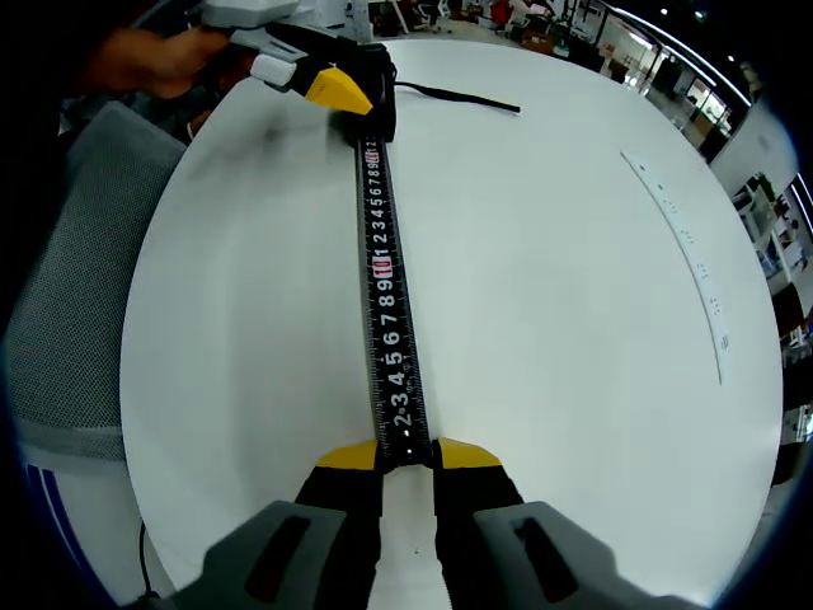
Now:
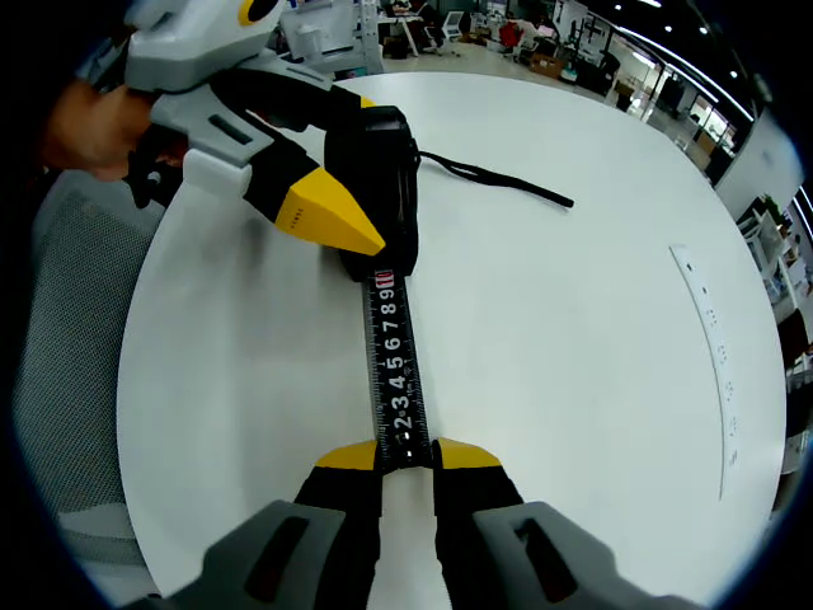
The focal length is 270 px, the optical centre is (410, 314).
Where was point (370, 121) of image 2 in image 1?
[364, 48]
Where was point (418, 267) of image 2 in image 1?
[397, 139]
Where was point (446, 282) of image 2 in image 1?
[417, 145]
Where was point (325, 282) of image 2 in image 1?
[330, 151]
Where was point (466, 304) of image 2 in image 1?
[432, 155]
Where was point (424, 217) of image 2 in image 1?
[403, 116]
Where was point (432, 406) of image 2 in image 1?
[406, 205]
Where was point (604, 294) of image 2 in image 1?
[546, 160]
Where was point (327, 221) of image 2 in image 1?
[338, 90]
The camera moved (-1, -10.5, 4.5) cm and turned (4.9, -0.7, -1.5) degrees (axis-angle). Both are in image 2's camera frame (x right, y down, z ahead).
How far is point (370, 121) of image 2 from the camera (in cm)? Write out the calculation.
Match in image 1: (364, 48)
Lens distortion: too large to triangulate
Depth ≈ 10.3 cm
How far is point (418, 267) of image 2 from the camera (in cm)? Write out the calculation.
Match in image 1: (397, 139)
Lens distortion: too large to triangulate
Depth ≈ 16.6 cm
